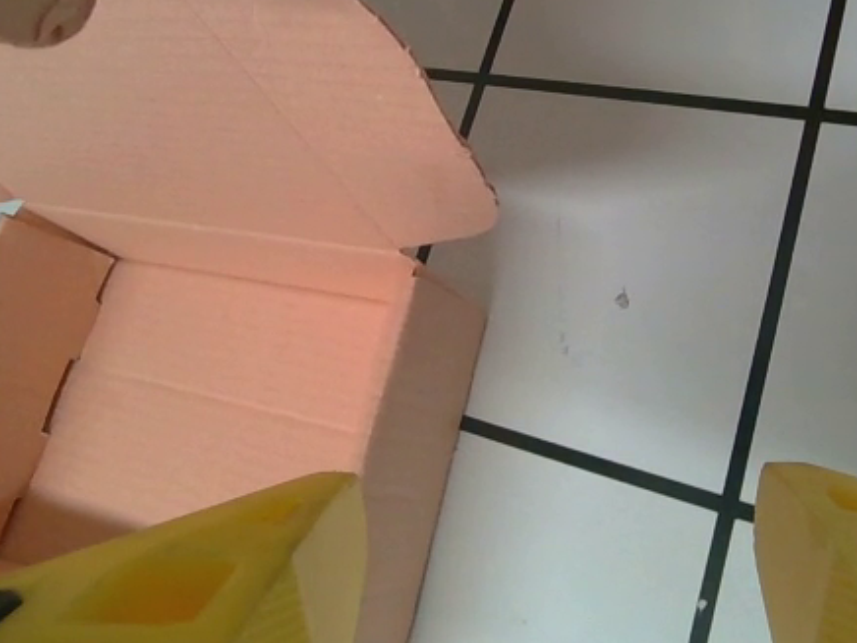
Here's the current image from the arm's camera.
I want to know the distance between the gripper fingertips and the paper box at pixel (201, 327).
Options: 27.6 cm | 40.4 cm | 59.2 cm | 18.9 cm
18.9 cm
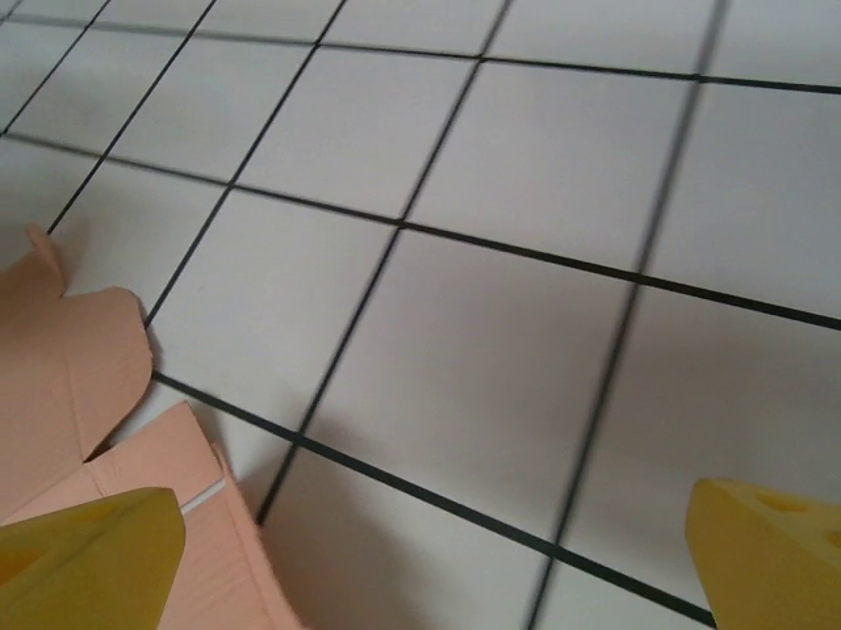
I want to know the distance between the gripper fingertips and the cardboard at pixel (74, 353).
Options: 10.4 cm | 49.6 cm | 22.7 cm
22.7 cm
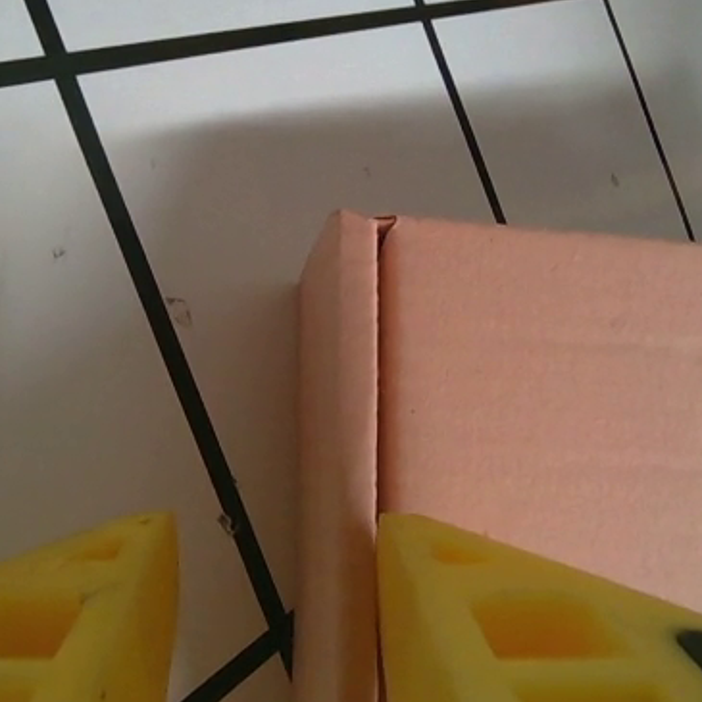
I want to know the distance between the gripper fingertips and the cardboard at pixel (651, 414).
Options: 6.4 cm | 11.2 cm
6.4 cm
